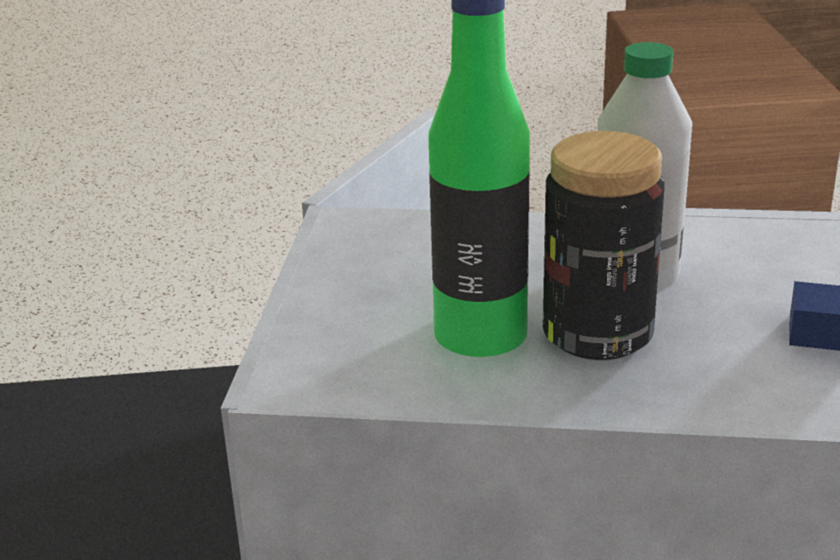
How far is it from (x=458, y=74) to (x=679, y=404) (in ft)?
0.755

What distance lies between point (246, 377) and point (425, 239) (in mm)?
206

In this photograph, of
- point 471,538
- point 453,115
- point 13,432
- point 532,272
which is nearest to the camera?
point 453,115

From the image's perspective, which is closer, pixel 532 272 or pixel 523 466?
pixel 523 466

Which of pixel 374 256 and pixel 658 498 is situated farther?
pixel 374 256

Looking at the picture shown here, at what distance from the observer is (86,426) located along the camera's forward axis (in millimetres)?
1202

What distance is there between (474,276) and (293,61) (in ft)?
12.209

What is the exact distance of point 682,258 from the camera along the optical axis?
2.908 ft

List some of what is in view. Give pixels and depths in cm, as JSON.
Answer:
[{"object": "bottle", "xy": [479, 192], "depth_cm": 72.9}]

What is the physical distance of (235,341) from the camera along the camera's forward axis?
2.824 meters

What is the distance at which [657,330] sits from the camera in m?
0.807

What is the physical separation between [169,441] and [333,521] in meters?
0.441

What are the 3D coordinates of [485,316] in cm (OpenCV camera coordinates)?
(4.0, 2.2, 77.2)

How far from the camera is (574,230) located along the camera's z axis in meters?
0.735

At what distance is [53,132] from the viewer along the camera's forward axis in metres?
3.893

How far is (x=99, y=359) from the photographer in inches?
109.41

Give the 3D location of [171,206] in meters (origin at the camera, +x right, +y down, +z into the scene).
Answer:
(-0.675, -0.201, 3.426)

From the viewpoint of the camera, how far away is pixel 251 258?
124.23 inches
